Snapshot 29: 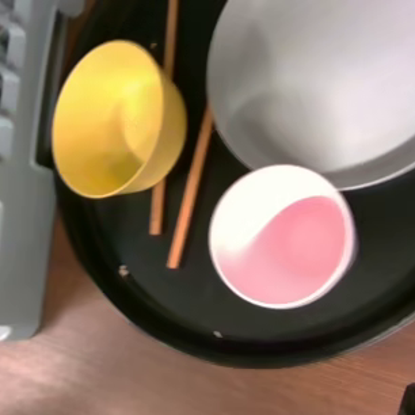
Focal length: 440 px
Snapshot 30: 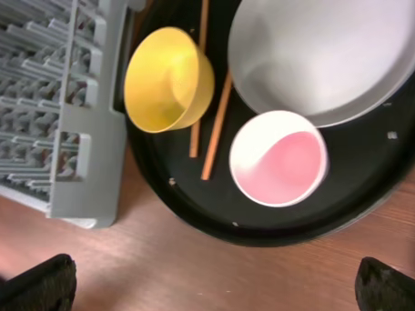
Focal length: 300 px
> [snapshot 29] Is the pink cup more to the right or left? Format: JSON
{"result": "right"}
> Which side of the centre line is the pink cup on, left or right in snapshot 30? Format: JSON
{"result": "right"}
